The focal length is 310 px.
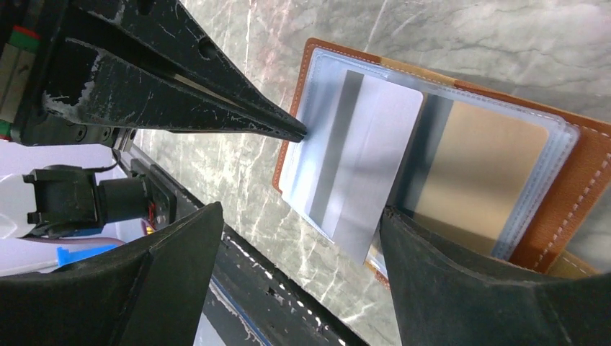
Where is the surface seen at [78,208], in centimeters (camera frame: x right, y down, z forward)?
(-28.9, 4.6, 38.4)

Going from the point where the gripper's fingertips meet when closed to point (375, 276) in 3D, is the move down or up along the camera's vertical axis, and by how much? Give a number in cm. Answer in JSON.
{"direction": "down", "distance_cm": 3.8}

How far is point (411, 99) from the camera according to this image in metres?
0.13

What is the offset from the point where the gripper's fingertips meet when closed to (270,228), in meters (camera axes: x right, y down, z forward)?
(-0.027, 0.027, 0.099)

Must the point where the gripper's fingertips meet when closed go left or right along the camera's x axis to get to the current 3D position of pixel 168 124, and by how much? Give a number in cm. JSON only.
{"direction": "left", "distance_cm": 4.9}

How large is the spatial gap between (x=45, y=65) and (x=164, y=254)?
59mm

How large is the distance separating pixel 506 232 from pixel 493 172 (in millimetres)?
22

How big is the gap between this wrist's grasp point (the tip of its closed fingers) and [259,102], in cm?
5.5

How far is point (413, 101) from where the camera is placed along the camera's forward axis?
12.8 centimetres

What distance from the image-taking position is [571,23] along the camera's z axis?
103 mm

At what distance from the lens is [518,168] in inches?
4.20

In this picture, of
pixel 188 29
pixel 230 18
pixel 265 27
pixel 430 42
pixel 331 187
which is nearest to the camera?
pixel 188 29

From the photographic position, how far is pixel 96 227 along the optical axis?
402 millimetres

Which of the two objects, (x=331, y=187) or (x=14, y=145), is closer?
(x=331, y=187)

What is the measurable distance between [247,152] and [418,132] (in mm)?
166

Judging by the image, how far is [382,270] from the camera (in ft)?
0.51

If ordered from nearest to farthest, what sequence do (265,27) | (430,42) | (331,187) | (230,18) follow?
1. (430,42)
2. (331,187)
3. (265,27)
4. (230,18)

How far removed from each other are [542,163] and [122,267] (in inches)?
5.02

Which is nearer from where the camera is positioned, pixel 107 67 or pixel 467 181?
pixel 107 67

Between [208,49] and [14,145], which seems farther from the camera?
[14,145]

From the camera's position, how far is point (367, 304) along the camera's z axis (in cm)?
17.9

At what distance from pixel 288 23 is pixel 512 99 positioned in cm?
15.1

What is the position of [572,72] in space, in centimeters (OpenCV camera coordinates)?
(8.7, -3.3, 10.3)

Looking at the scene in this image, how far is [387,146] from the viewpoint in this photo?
0.14 metres

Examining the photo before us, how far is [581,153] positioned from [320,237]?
14.1 cm

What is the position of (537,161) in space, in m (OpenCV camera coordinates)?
(0.075, -0.003, 0.103)

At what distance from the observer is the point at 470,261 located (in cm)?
8.0
